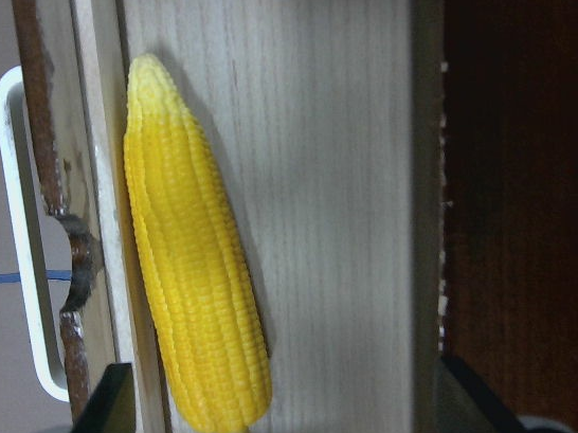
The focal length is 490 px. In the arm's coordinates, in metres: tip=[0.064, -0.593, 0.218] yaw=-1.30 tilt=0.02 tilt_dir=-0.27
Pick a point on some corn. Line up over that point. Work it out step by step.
Corn: pixel (192, 300)
Where the gripper would land: (273, 335)
Gap right in the picture ≈ -0.029 m
Gap up in the picture ≈ 0.019 m
Picture right, in the arm's axes = (cos(yaw), sin(yaw)) = (cos(-1.30), sin(-1.30)) = (0.267, -0.964)
Picture up, in the arm's axes = (-sin(yaw), cos(yaw)) = (0.964, 0.267)
Move = gap right × picture right + gap up × picture up = -0.029 × (0.267, -0.964) + 0.019 × (0.964, 0.267) = (0.011, 0.033) m
Target = tip + move = (0.064, -0.593) + (0.011, 0.033) = (0.075, -0.560) m
Distance to move = √(0.011² + 0.033²) = 0.035 m
Lined up before moving (within 0.02 m)? 0.035 ≥ 0.02, so no
